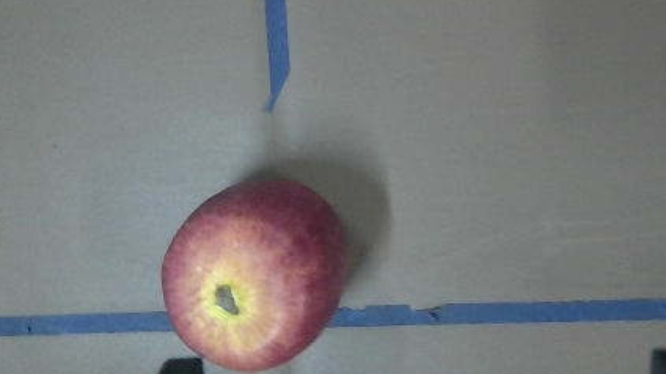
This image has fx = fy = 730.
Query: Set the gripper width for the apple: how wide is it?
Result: 0.082 meters
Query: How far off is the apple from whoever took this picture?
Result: 0.290 meters
